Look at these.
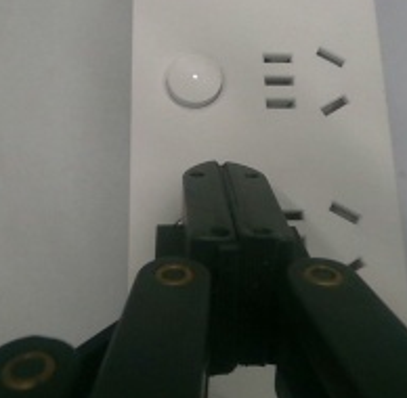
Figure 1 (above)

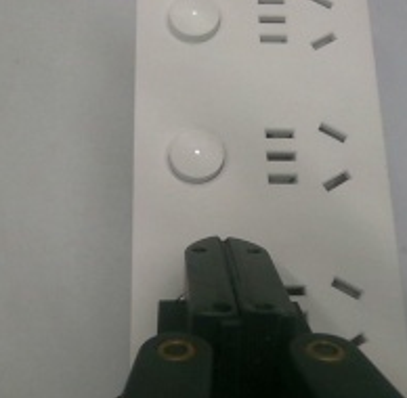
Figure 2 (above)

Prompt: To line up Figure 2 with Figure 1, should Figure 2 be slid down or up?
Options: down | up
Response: up

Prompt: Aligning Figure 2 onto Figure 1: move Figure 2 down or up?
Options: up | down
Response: up

